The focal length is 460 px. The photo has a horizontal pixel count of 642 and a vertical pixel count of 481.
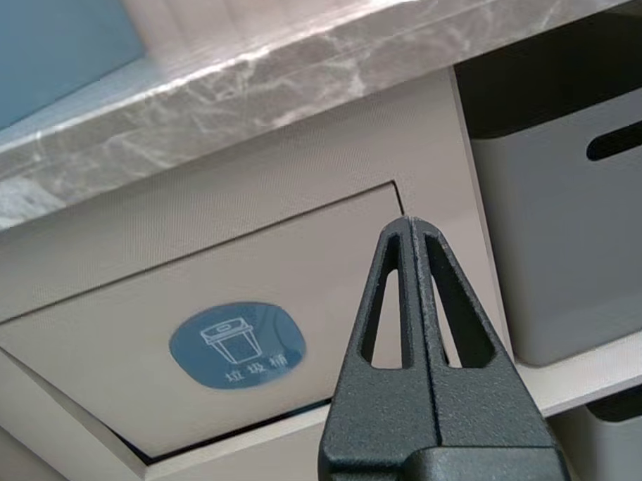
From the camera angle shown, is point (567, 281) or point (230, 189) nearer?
point (230, 189)

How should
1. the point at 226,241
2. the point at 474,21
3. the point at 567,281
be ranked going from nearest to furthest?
the point at 474,21 → the point at 226,241 → the point at 567,281

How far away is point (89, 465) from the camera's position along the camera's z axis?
40.8 cm

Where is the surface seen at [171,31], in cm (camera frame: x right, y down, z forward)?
(-20.8, -29.6, 67.6)

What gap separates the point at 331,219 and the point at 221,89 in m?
0.117

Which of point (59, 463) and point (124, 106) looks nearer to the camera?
point (124, 106)

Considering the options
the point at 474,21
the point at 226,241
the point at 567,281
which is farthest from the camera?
the point at 567,281

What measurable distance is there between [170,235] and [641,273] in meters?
0.448

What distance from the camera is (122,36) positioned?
602 mm

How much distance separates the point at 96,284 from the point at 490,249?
281mm

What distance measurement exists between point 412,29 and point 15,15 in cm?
35.2

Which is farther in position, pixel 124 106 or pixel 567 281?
pixel 567 281

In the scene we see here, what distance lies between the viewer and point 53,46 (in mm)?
441

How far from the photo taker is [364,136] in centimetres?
28.5

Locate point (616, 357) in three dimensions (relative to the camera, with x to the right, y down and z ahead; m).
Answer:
(0.334, 0.133, 0.477)

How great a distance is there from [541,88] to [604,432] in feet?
1.648

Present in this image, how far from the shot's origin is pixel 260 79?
0.756 ft

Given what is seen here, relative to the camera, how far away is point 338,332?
14.88 inches

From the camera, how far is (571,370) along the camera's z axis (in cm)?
48.6

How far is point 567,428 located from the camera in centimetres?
62.5

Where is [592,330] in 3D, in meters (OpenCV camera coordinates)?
(0.301, 0.100, 0.472)

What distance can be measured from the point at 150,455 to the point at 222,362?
0.448ft

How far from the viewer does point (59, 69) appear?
438mm
